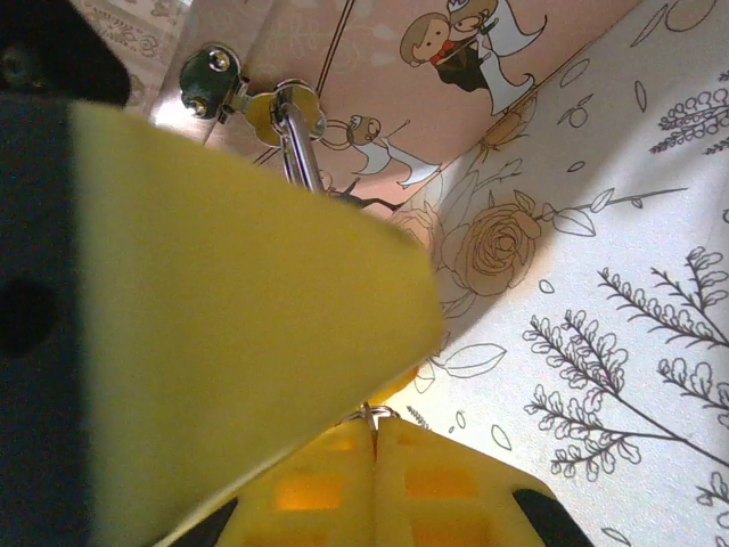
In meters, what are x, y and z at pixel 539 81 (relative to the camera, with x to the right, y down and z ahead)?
(0.047, -0.053, 0.122)

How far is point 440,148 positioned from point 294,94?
49mm

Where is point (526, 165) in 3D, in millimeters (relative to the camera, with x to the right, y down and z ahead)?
(43, -29, 119)

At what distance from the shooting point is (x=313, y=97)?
0.117m

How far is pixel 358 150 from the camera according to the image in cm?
13.8

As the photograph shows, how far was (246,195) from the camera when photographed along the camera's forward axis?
0.134ft

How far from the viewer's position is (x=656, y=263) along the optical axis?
86 millimetres

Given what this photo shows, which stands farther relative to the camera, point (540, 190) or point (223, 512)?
point (540, 190)

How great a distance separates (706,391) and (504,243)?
0.186ft

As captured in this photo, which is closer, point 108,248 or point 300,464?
point 108,248

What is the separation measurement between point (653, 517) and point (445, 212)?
0.307 ft

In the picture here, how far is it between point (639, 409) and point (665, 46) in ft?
0.254

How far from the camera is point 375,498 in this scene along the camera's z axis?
0.062 meters

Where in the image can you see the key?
(370, 411)

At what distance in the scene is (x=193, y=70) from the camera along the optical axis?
0.110 m

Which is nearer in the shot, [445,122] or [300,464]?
[300,464]

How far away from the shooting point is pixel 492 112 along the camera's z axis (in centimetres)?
13.0

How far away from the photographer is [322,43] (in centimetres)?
11.0
